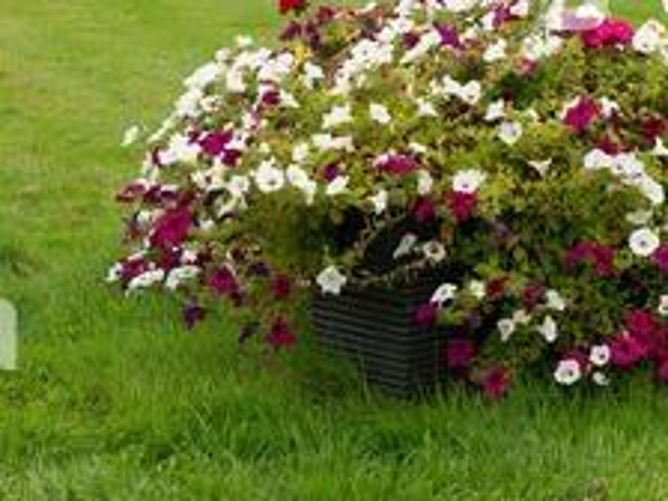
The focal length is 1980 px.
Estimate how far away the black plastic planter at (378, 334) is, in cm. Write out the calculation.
Opposite edges: (313, 339), (446, 339)
Actual span ~ 31.9 cm
Apparent span = 446 - 313 = 133 px
Distance from the camera = focal length * actual span / apparent span = 1980 * 31.9 / 133 = 474.9 cm
